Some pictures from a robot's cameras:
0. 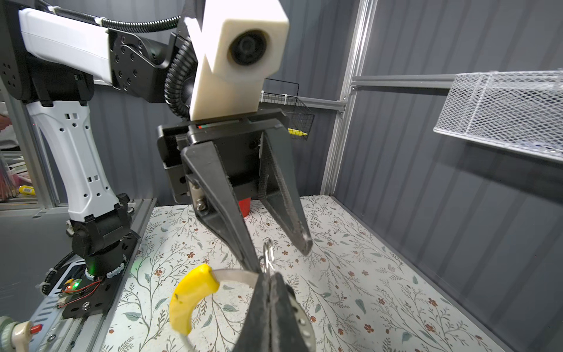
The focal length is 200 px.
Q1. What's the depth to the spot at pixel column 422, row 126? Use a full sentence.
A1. The camera depth at the spot at pixel column 422, row 126 is 55.7 cm.

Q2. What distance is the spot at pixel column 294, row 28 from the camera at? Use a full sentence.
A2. The depth of the spot at pixel column 294, row 28 is 68.4 cm.

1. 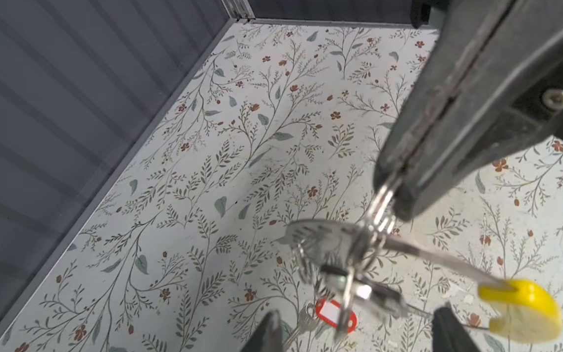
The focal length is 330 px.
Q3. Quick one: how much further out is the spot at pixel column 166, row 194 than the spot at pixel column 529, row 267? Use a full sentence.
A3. Relative to the spot at pixel column 529, row 267, the spot at pixel column 166, row 194 is further back by 24.3 cm.

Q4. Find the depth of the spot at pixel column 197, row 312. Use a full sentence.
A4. In this image, the depth of the spot at pixel column 197, row 312 is roughly 44.3 cm.

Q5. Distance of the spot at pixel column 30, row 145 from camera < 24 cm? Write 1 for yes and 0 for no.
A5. 0

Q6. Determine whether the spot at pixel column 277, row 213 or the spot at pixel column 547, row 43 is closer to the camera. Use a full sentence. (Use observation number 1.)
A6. Out of the spot at pixel column 277, row 213 and the spot at pixel column 547, row 43, closest to the camera is the spot at pixel column 547, row 43.

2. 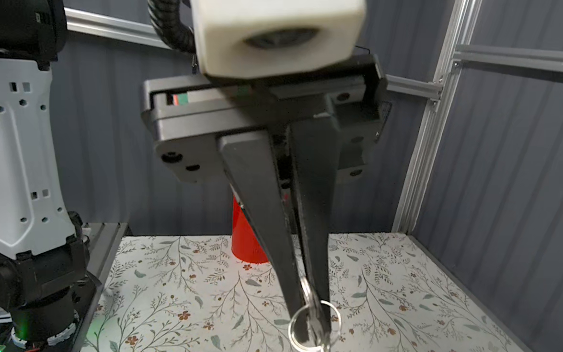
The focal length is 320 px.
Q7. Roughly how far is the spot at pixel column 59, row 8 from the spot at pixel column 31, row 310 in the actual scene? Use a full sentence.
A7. The estimated distance from the spot at pixel column 31, row 310 to the spot at pixel column 59, row 8 is 32.9 cm.

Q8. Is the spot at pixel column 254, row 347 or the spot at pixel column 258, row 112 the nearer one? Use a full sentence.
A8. Of the spot at pixel column 254, row 347 and the spot at pixel column 258, row 112, the shallower in depth is the spot at pixel column 258, row 112.

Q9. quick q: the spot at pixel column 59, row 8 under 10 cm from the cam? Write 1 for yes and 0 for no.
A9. 0

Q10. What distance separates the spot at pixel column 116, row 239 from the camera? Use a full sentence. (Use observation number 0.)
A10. The distance between the lens and the spot at pixel column 116, row 239 is 40.2 cm.

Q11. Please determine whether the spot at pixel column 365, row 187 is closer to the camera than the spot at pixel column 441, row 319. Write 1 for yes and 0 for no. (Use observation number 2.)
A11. 0

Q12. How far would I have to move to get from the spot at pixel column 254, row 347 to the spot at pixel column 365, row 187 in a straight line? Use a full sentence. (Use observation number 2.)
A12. distance from the spot at pixel column 254, row 347 to the spot at pixel column 365, row 187 is roughly 52.5 cm

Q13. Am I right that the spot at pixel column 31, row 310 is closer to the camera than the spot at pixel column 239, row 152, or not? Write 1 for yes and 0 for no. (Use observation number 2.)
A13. 0

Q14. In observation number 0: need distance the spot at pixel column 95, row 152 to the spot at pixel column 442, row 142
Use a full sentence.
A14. The segment joining the spot at pixel column 95, row 152 and the spot at pixel column 442, row 142 has a length of 78.5 cm.

